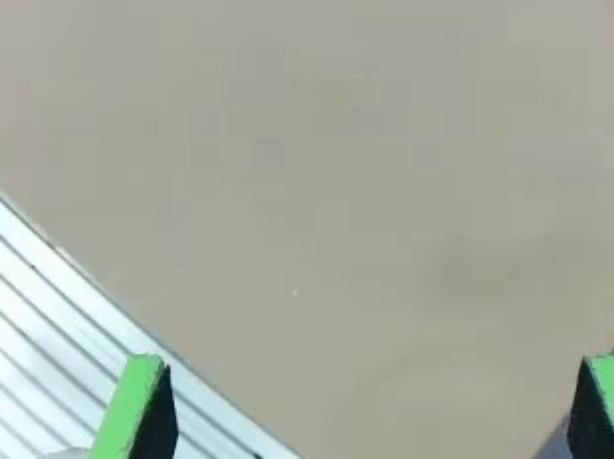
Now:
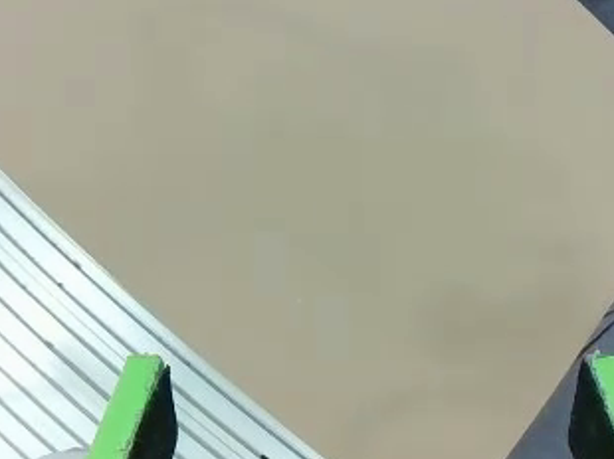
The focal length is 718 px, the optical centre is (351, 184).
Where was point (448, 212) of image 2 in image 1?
[466, 193]
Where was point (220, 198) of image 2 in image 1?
[204, 177]
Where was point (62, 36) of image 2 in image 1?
out of view
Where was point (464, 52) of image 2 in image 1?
[487, 8]
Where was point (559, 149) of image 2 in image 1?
[593, 120]
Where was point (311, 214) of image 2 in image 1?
[309, 195]
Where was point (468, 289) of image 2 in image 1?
[487, 281]
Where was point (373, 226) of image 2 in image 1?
[379, 209]
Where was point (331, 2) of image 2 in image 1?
out of view
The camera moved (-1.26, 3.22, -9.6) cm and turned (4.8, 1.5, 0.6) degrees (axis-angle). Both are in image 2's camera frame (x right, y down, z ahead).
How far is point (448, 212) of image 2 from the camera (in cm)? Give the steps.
Match in image 1: (466, 193)
Lens distortion: small
Without the rotation = (466, 193) rotated by (-4.8, -1.5, -0.6) degrees = (448, 252)
Shift in y = 252 − 212 = 40 px
Pixels from centre = 252 − 184 = 68 px
Depth = (focal length × move down − pixels from centre × move ahead) / shift = (718 × 3.22 − 68 × (-9.6)) / 40 = (2311.96 − (-652.8)) / 40 = 2964.76 / 40 = 74.1 cm
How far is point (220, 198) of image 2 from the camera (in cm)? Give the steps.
Match in image 1: (204, 177)
Lens distortion: small
Without the rotation = (204, 177) rotated by (-4.8, -1.5, -0.6) degrees = (184, 239)
Shift in y = 239 − 198 = 41 px
Pixels from centre = 239 − 184 = 55 px
Depth = (focal length × move down − pixels from centre × move ahead) / shift = (718 × 3.22 − 55 × (-9.6)) / 41 = (2311.96 − (-528)) / 41 = 2839.96 / 41 = 69.3 cm
